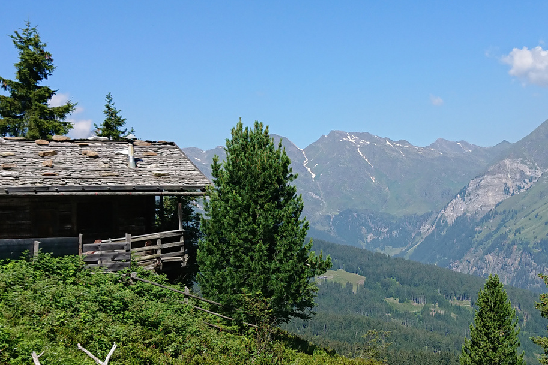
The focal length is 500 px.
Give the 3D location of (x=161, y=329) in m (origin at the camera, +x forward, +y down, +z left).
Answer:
(14.75, 4.38, 3.35)

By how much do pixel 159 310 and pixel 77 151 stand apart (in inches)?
424

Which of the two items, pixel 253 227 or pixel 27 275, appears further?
pixel 253 227

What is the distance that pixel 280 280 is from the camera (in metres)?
19.9

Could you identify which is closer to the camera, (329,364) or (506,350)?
(329,364)

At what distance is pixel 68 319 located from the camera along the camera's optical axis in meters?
13.0

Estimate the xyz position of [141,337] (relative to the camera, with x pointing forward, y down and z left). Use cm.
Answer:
(1354, 424, 362)

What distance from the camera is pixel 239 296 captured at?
64.8ft

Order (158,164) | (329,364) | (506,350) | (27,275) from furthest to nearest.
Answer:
(506,350)
(158,164)
(329,364)
(27,275)

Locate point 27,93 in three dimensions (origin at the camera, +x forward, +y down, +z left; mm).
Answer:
(37371, -6642, 18536)

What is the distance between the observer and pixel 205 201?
2208cm

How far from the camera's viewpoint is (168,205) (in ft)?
112

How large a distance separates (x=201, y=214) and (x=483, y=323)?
23437mm

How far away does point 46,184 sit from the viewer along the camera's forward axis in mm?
20263

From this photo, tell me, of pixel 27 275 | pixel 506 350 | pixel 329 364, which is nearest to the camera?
pixel 27 275

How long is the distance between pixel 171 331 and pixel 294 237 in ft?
23.4

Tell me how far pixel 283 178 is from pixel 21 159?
11554mm

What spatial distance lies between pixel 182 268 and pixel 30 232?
704cm

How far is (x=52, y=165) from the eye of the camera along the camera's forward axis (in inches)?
861

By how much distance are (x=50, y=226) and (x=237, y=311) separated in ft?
30.9

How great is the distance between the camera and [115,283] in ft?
58.5

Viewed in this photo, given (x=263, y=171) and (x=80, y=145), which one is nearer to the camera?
(x=263, y=171)

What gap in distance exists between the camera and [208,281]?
2109cm
